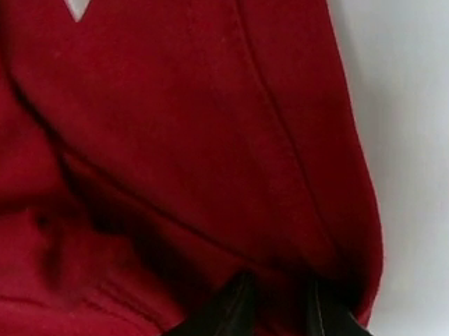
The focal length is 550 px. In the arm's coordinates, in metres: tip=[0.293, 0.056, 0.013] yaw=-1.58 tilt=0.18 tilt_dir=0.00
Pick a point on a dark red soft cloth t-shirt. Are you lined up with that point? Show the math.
Dark red soft cloth t-shirt: pixel (69, 180)
Where the gripper would land: (279, 292)
Gap right in the picture ≈ -0.047 m
Gap up in the picture ≈ 0.037 m
Picture right, in the arm's axes = (cos(yaw), sin(yaw)) = (cos(-1.58), sin(-1.58)) = (-0.009, -1.000)
Picture up, in the arm's axes = (-sin(yaw), cos(yaw)) = (1.000, -0.009)
Move = gap right * picture right + gap up * picture up = -0.047 * (-0.009, -1.000) + 0.037 * (1.000, -0.009) = (0.037, 0.047) m
New position = tip + move = (0.293, 0.056) + (0.037, 0.047) = (0.330, 0.103) m
Length of the move = sqrt(0.037^2 + 0.047^2) = 0.060 m
Lined up (within 0.02 m)? 0.060 >= 0.02, so no
